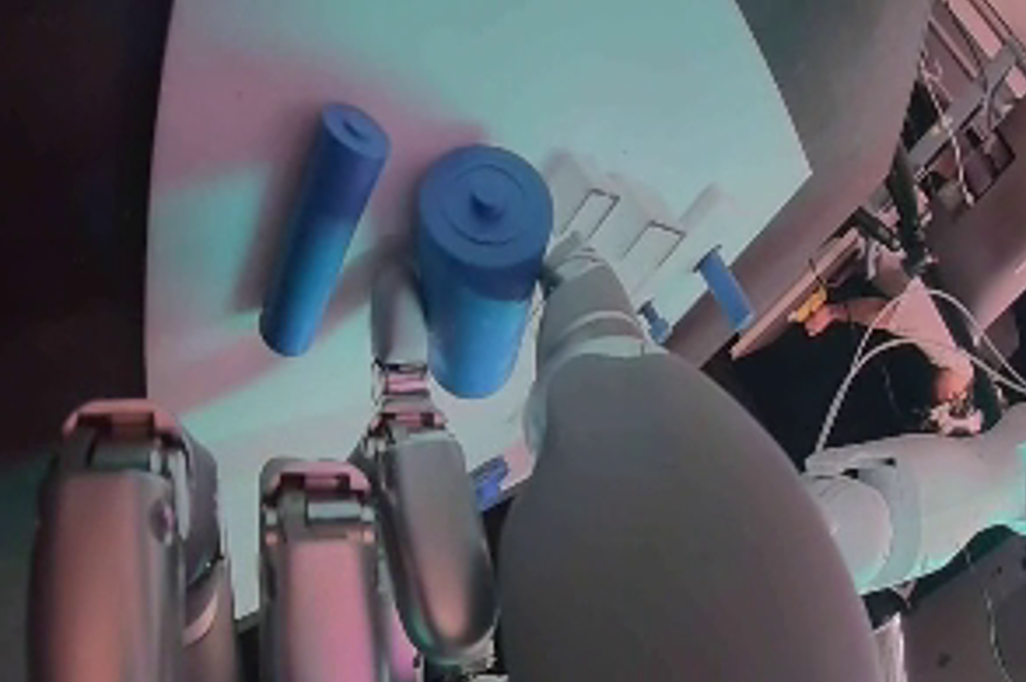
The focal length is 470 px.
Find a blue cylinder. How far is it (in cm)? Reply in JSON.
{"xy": [344, 159], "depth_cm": 7.8}
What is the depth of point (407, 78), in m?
0.088
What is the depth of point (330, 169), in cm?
7.9
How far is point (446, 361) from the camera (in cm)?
13.3
